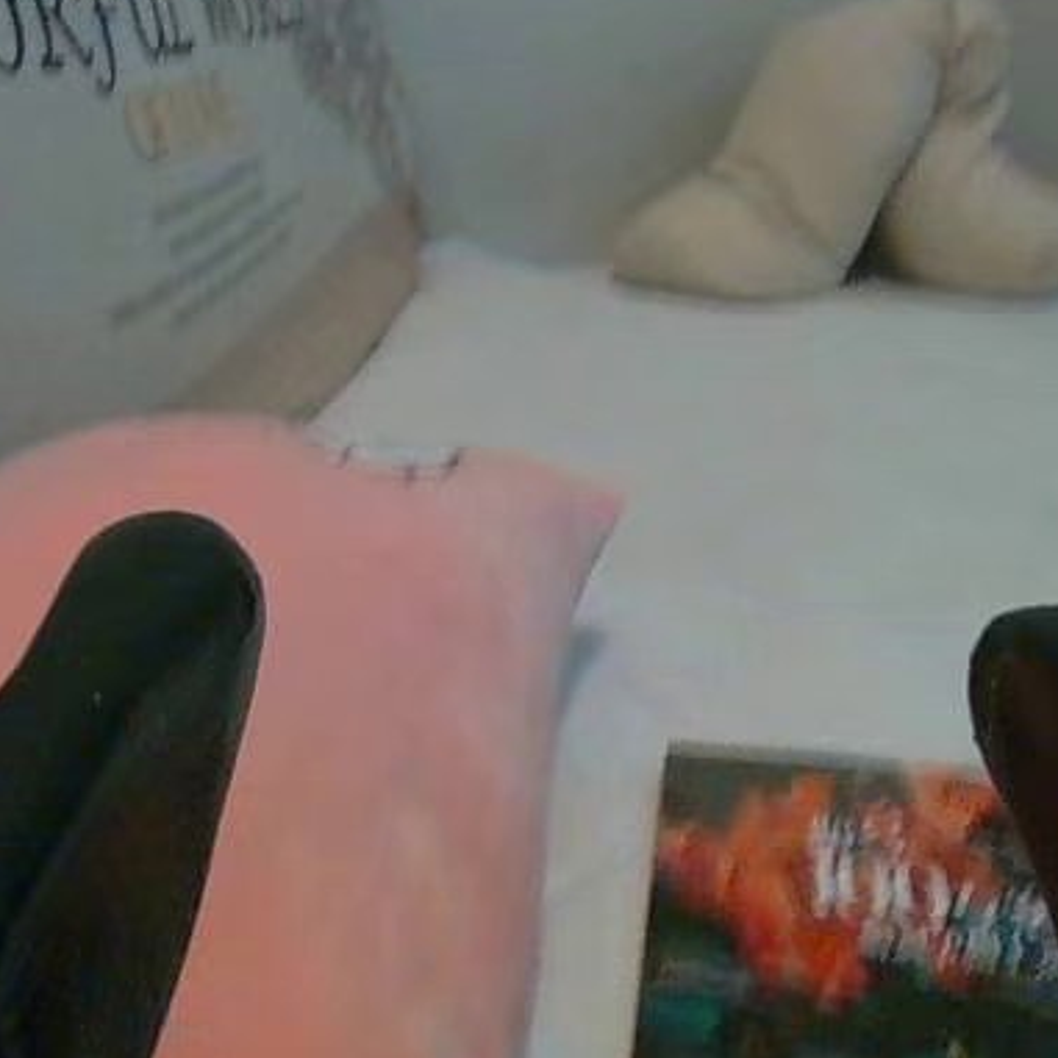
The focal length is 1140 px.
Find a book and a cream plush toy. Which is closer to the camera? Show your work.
Book: at (867, 1028), depth ~ 33.7 cm
Cream plush toy: at (873, 112), depth ~ 106.3 cm
Compare the depths: 33.7 < 106.3
Closer: book
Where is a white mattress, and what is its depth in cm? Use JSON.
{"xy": [862, 473], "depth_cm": 73.2}
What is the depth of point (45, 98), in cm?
56.6
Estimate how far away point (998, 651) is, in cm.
9.9
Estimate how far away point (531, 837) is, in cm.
29.8
